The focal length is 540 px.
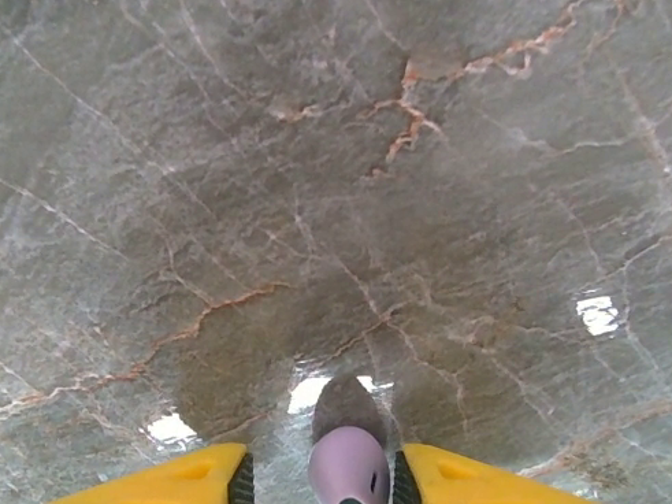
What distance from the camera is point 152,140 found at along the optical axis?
76 millimetres

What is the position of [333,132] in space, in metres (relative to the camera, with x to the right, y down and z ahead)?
(0.000, -0.017, 0.075)

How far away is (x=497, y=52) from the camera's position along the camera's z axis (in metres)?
0.071

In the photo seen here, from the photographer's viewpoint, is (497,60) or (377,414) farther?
(377,414)

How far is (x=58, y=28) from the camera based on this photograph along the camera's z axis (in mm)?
71

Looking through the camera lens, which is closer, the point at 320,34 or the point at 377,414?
the point at 320,34

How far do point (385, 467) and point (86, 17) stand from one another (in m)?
0.083

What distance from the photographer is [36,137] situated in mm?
77

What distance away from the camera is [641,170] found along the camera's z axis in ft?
0.249

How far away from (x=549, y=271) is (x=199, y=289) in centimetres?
5.4

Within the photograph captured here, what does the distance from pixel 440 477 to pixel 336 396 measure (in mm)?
23

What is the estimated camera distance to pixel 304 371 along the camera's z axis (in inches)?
3.52

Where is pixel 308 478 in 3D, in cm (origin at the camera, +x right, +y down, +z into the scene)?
(-0.5, 4.2, 9.7)

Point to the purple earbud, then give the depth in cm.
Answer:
(352, 484), 8.5 cm

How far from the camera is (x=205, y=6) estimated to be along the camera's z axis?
7.0 centimetres

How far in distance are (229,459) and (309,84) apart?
0.057 metres

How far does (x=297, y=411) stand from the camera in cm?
9.2
